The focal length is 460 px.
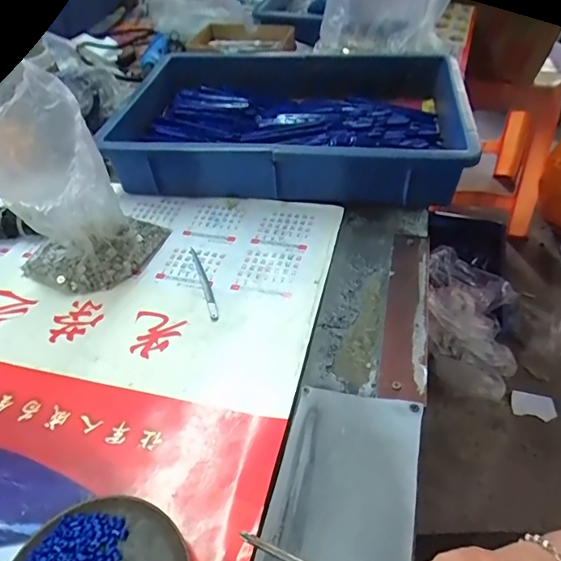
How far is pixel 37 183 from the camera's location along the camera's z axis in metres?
0.389

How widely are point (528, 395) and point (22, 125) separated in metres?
1.133

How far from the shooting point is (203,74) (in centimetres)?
73.6

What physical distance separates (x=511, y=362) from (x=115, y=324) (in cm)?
100.9

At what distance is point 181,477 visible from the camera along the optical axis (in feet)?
1.089

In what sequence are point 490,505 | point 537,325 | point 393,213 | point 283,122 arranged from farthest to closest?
point 537,325 > point 490,505 > point 283,122 > point 393,213

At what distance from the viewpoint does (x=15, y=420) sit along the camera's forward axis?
374 mm

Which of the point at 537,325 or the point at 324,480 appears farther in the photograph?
the point at 537,325

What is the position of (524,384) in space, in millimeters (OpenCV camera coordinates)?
(584, 249, 1110)

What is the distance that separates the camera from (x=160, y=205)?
572 millimetres

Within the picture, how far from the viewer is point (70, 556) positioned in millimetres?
290

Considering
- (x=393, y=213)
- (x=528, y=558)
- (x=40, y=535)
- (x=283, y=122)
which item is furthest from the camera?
(x=283, y=122)

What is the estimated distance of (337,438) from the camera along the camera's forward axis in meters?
0.337

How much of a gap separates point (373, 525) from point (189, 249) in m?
0.329

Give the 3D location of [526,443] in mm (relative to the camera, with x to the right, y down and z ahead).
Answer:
(549, 363, 1037)

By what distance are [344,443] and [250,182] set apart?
32.4cm

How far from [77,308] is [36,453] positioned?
0.485 feet

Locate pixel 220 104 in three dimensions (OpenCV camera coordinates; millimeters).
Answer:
(-91, -266, 700)

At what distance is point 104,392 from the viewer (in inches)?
15.27

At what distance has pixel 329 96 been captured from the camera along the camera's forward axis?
2.421ft

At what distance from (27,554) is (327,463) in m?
0.200

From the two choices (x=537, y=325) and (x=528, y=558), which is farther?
(x=537, y=325)

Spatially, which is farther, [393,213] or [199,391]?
[393,213]
